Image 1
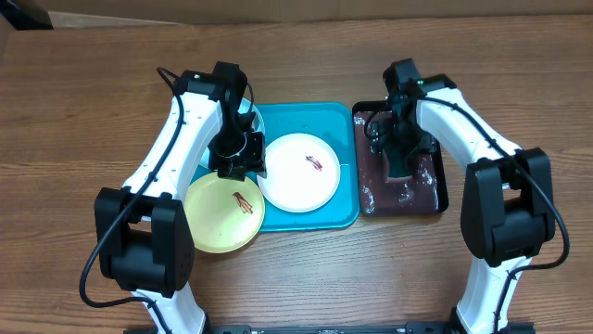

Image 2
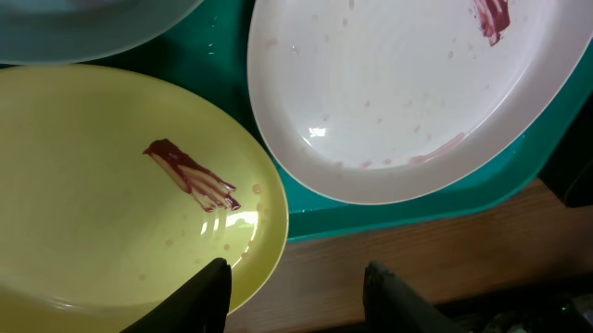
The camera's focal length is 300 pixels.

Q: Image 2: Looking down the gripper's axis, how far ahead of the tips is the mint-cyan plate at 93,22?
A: 6.1 cm.
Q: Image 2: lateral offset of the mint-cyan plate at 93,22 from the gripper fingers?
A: Left: 8.1 cm.
